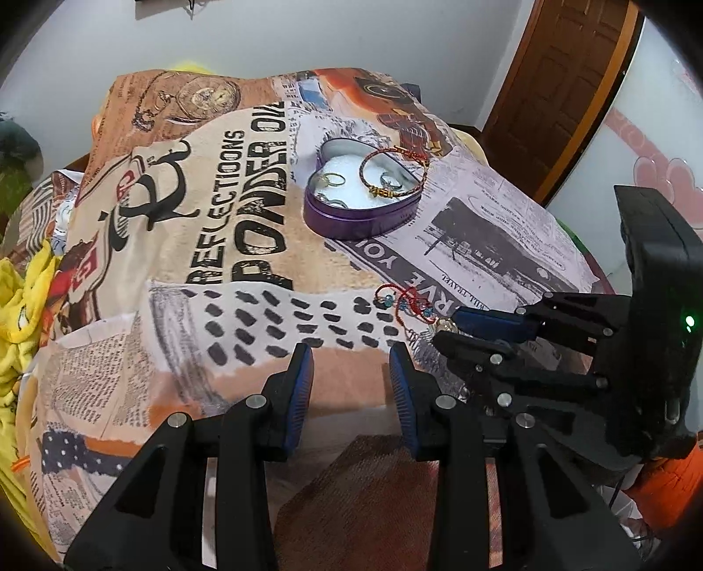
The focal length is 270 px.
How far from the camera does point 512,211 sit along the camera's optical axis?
10.65 inches

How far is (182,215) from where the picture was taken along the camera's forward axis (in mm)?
174

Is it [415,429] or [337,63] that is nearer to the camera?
[415,429]

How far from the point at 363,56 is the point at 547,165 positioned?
137.4cm

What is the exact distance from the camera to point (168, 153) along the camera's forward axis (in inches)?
8.01

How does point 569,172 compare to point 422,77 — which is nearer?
point 569,172

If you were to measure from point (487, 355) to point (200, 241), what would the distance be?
19.6cm

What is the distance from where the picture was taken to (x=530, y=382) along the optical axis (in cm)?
9.9

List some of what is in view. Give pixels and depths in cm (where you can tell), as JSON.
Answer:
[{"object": "wooden door", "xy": [567, 84]}, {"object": "purple heart-shaped tin", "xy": [358, 218], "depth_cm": 19.8}, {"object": "table", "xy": [198, 264], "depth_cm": 15.2}, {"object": "gold ring", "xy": [445, 325]}]

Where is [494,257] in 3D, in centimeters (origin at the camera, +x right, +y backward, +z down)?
(12.9, -22.0, -2.3)

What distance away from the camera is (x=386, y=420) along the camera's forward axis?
113 mm

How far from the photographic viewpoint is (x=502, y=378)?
110mm

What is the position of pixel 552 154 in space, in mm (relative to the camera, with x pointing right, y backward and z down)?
(1353, -1292, -870)

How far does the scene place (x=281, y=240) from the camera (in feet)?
0.646

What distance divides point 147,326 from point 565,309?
0.239 meters

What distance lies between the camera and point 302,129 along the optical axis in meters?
0.267

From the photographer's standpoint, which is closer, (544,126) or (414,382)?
(414,382)

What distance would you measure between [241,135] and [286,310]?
21.7 centimetres
